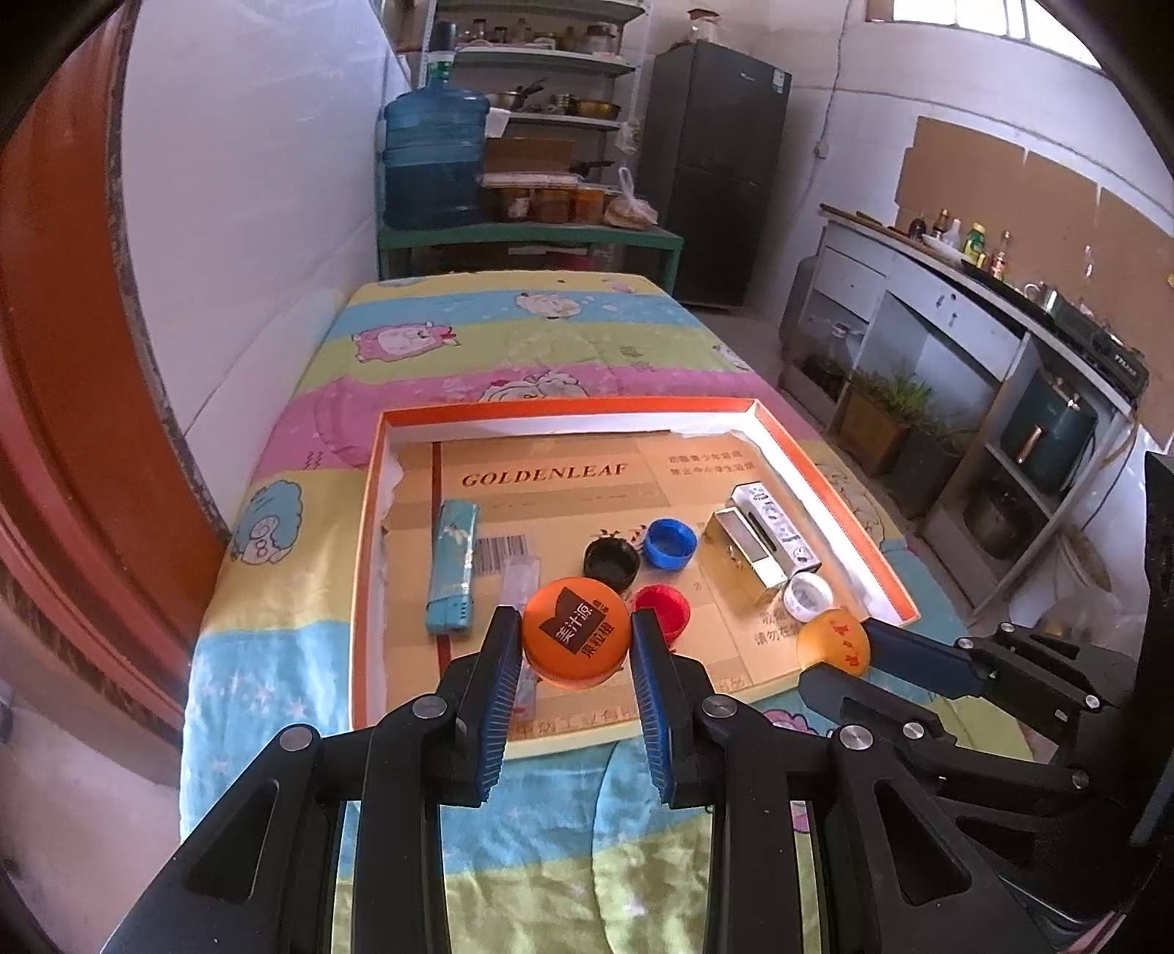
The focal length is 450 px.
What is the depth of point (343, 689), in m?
0.181
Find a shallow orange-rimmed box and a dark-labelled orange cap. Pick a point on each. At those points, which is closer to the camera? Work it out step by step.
Shallow orange-rimmed box: at (438, 425), depth: about 30.9 cm
Dark-labelled orange cap: at (577, 627), depth: about 11.5 cm
Depths: 11.5 < 30.9
Answer: dark-labelled orange cap
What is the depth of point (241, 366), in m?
0.266
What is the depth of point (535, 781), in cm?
16.6
